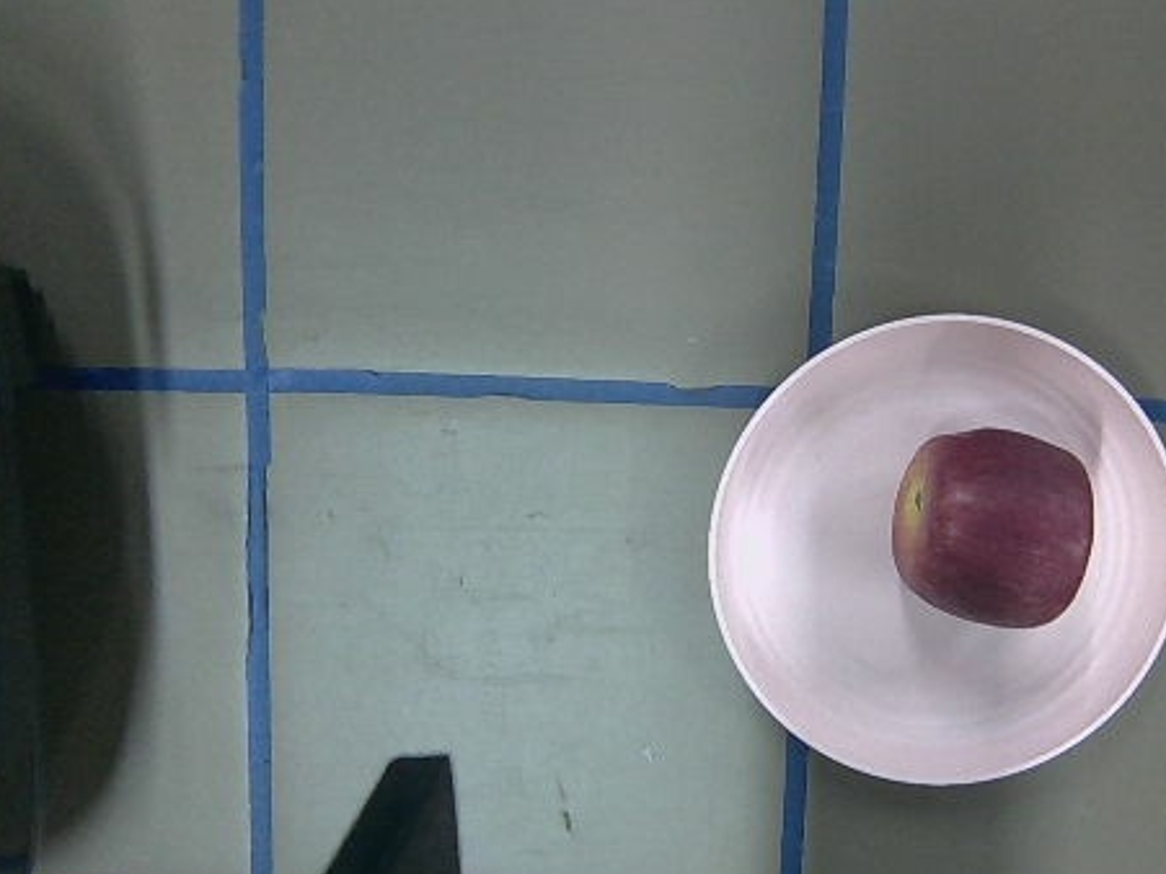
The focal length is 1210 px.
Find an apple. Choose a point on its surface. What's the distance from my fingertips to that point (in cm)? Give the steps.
Where the fingertips would meet: at (816, 783), depth: about 15.9 cm
Apple: at (994, 513), depth: about 44.0 cm
Forward = object depth - fingertip depth = 44.0 - 15.9 = 28.1 cm
Right of the fingertips: about 8.5 cm
Down from the fingertips: about -3.0 cm
Distance = sqrt(forward^2 + right^2 + down^2) = sqrt(28.1^2 + 8.5^2 + (-3.0)^2) = 29.5 cm
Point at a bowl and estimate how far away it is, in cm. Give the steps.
Location: (901, 689)
Edge pixels: (946, 316), (946, 782)
Size in the image = 782 - 316 = 466 px
Actual size: about 19.6 cm
Depth = focal length * actual size / size in the image = 1210 * 19.6 / 466 = 50.9 cm
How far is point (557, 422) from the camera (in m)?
0.519
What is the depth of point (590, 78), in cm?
49.8
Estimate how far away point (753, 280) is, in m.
0.510
